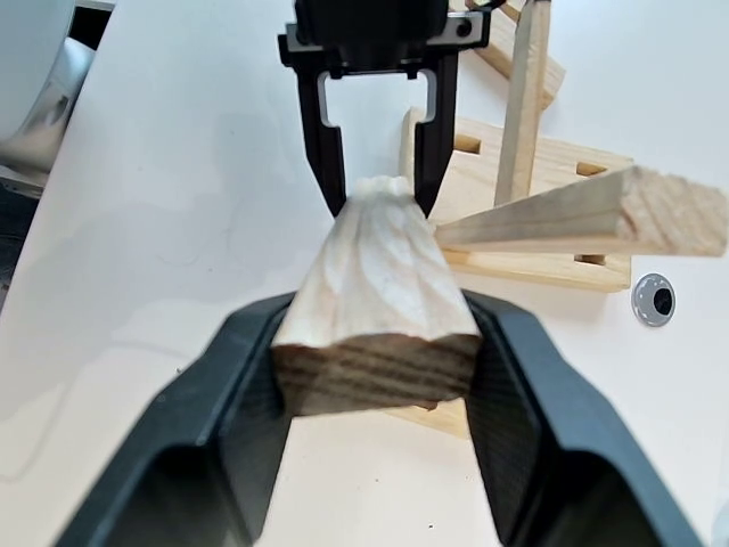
How far away does point (672, 343) sit from the point where this was shot? Answer in cm. Number only.
37.1
Estimate the camera's range to point (613, 275). Answer in cm. Number only.
32.7
Can you tell me which is farther away, point (35, 524) or point (415, 46)?
point (35, 524)
Let me know the depth of point (605, 144). Answer in cm. Number only.
36.7
Report the depth value at point (711, 402). Answer in cm. Number only.
37.9
Give me the direct distance from point (711, 402) to point (415, 46). Answer in cm. Number only.
48.7
What's the camera's distance to point (255, 219)? Answer in cm. Number only.
28.6
